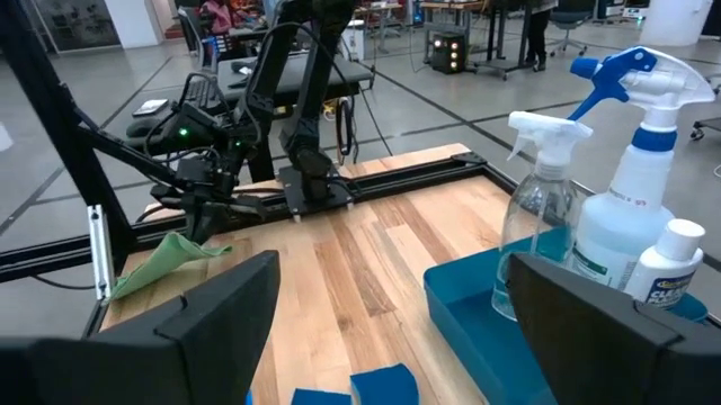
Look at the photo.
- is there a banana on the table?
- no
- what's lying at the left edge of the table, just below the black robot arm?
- a green cloth
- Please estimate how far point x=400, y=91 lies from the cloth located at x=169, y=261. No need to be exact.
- ~4266 millimetres
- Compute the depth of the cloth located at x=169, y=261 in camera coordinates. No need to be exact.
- ~574 millimetres
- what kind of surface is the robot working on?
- a light wooden tabletop
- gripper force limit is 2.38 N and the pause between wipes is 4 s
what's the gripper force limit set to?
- 2.38 N
